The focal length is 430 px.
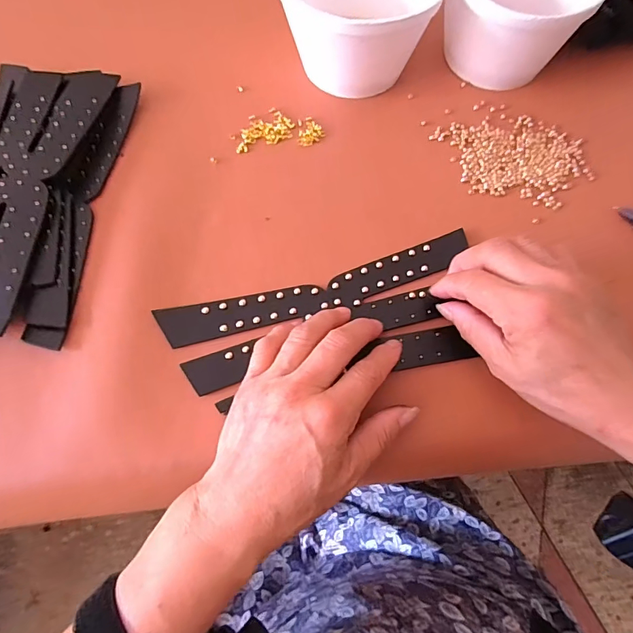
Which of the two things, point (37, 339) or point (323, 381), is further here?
point (37, 339)

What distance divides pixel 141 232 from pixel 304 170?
0.424ft

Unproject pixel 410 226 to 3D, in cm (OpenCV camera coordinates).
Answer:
(7.1, -6.8, 31.9)

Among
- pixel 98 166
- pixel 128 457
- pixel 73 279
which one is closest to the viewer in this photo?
pixel 128 457

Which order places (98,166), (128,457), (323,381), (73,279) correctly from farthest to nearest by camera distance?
(98,166), (73,279), (128,457), (323,381)

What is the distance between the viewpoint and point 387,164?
1.116 ft

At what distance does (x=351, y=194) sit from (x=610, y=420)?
0.225 meters

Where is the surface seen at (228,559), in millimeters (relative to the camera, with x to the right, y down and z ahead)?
(-40, 112, 204)

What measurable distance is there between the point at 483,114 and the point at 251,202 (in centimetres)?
21.2

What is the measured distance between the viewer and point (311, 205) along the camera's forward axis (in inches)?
12.91

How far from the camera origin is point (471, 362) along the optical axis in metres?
0.277

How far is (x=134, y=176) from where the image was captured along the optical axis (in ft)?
1.101

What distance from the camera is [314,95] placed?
36.8 centimetres

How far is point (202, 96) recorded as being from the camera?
0.366 meters

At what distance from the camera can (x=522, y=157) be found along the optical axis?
0.341m

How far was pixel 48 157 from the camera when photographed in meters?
0.319

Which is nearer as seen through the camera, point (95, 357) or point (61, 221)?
point (95, 357)

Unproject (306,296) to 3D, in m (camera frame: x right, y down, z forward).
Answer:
(-0.005, -0.014, 0.297)

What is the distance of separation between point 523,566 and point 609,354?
26.8 cm

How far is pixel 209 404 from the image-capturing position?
27.0cm

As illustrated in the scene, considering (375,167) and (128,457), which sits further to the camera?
(375,167)

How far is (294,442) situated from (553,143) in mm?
319

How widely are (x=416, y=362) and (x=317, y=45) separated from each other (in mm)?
254
